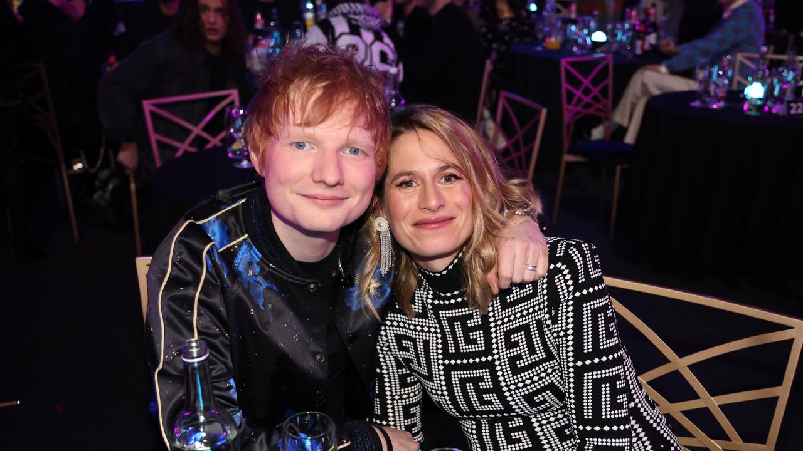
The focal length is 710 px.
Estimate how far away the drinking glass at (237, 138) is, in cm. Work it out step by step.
Edges: (236, 107), (240, 169)
Actual size ≈ 25.8 cm
Size in the image = sqrt((240 - 236)^2 + (169 - 107)^2) = 62 px
Distance from the camera = focal length * actual size / size in the image = 710 * 25.8 / 62 = 295.5 cm
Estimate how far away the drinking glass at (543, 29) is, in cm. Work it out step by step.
Edges: (543, 14), (540, 49)
Actual size ≈ 31.8 cm
Size in the image = sqrt((543 - 540)^2 + (49 - 14)^2) = 35 px
Distance from the camera = focal length * actual size / size in the image = 710 * 31.8 / 35 = 645.1 cm
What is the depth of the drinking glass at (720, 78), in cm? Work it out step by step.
Edges: (722, 56), (718, 108)
Actual size ≈ 28.9 cm
Size in the image = sqrt((722 - 718)^2 + (108 - 56)^2) = 52 px
Distance from the camera = focal length * actual size / size in the image = 710 * 28.9 / 52 = 394.6 cm
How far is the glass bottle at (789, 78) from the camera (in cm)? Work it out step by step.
Edges: (793, 50), (779, 95)
Actual size ≈ 25.3 cm
Size in the image = sqrt((793 - 779)^2 + (95 - 50)^2) = 47 px
Distance from the camera = focal length * actual size / size in the image = 710 * 25.3 / 47 = 382.2 cm
